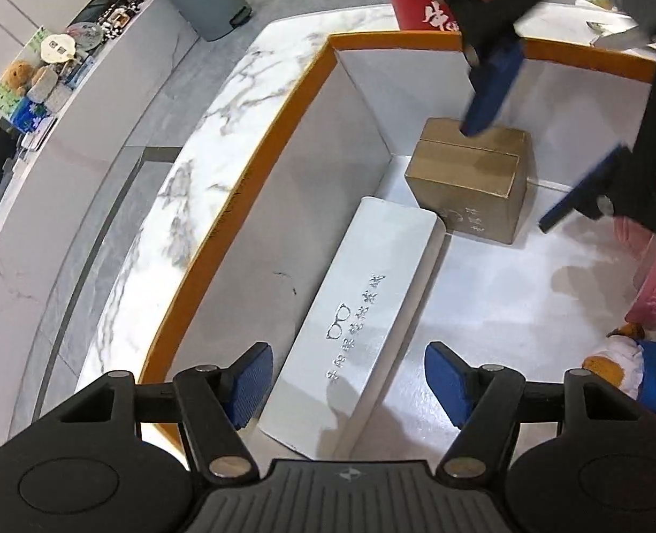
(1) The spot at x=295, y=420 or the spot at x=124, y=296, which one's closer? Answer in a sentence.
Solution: The closer one is the spot at x=295, y=420.
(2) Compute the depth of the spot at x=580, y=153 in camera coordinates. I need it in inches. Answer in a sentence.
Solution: It's roughly 6.4 inches from the lens.
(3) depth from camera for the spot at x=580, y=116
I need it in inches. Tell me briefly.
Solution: 5.6 inches.
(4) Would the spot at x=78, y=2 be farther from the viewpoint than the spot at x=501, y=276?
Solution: Yes
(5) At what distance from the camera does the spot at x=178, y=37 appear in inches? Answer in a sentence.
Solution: It's roughly 51.5 inches from the lens.
